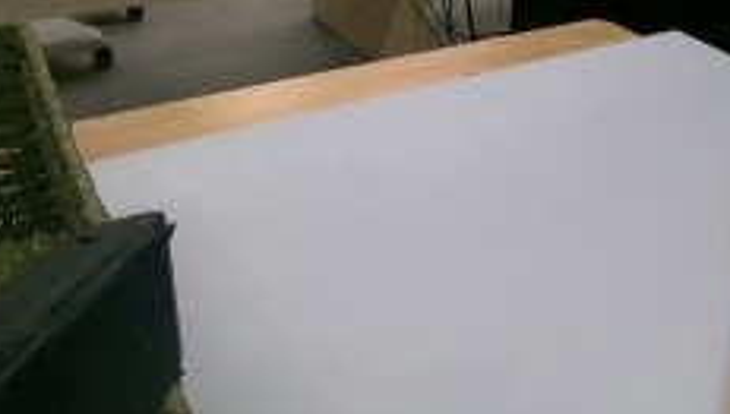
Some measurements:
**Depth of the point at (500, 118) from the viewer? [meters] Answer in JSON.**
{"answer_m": 0.53}

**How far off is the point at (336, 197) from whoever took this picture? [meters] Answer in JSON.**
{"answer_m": 0.44}

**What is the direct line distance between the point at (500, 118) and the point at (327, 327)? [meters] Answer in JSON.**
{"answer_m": 0.26}

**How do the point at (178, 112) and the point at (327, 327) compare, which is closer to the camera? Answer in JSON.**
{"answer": "point at (327, 327)"}

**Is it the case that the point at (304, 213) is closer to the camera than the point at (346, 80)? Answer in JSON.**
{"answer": true}

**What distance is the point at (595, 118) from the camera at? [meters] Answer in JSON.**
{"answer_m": 0.54}

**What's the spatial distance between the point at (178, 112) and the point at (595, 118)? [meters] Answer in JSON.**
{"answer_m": 0.33}

